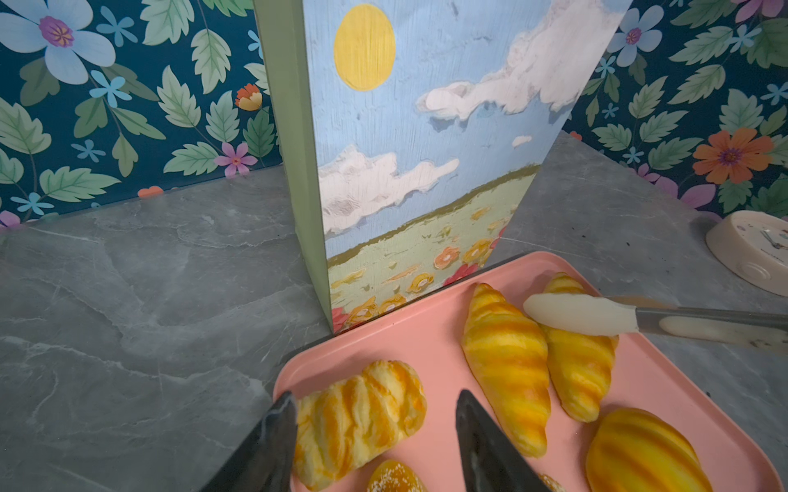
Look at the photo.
- The glossy golden croissant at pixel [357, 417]'s position minus the fingertip position, in camera axes x right, y down, z forward, units of metres: what is it?
= (-0.014, 0.067, 0.111)
